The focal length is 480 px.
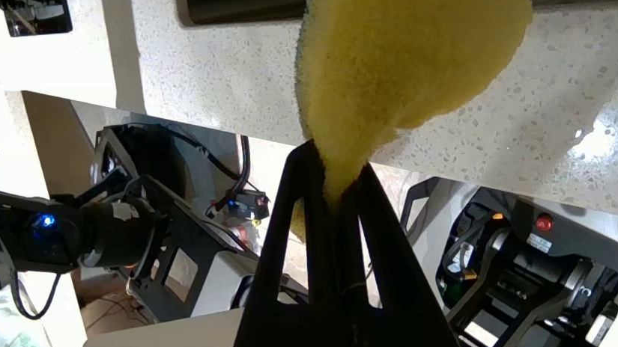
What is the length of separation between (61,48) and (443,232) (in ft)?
2.749

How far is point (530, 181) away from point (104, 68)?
1.866ft

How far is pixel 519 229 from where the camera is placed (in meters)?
0.957

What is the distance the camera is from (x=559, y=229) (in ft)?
2.860

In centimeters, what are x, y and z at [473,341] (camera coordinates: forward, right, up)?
(90.9, 30.5, -31.4)

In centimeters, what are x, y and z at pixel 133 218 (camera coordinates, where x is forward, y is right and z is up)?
(61.6, -23.1, -5.9)

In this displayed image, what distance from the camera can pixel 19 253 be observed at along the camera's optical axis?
502mm

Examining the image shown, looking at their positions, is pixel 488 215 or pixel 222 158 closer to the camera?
pixel 488 215

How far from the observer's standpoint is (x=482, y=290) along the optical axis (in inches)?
39.22

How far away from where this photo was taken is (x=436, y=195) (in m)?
1.080

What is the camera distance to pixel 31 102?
3.636ft

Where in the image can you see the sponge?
[399,37]

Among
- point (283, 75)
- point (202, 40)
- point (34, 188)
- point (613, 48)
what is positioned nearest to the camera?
point (613, 48)

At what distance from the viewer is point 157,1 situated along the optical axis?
49.4 cm

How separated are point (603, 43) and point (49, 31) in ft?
2.551

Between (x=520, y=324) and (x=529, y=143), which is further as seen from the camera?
(x=520, y=324)

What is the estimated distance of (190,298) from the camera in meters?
0.597

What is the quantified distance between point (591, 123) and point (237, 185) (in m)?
1.817
